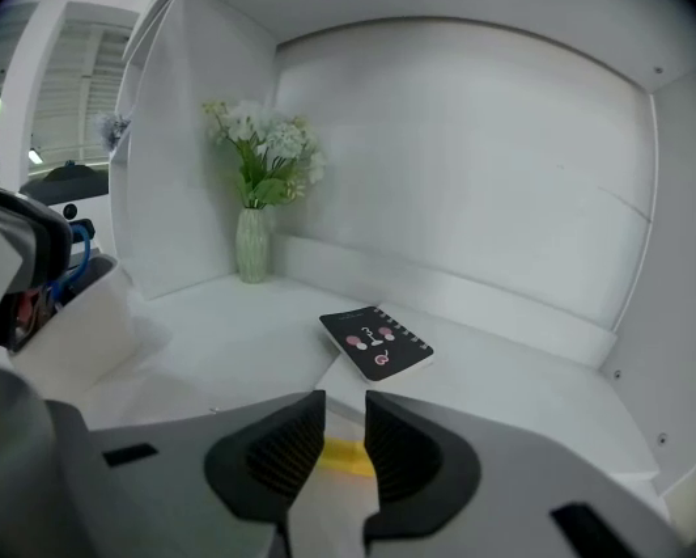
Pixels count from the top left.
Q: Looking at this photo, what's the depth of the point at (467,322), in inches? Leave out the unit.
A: 10.3
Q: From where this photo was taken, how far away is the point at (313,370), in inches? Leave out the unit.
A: 6.5
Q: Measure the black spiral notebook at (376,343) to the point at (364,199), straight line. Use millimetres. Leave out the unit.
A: 224
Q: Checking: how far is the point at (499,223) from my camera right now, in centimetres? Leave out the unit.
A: 23.3
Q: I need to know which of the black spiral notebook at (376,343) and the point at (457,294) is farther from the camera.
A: point at (457,294)
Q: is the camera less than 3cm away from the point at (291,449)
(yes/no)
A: No
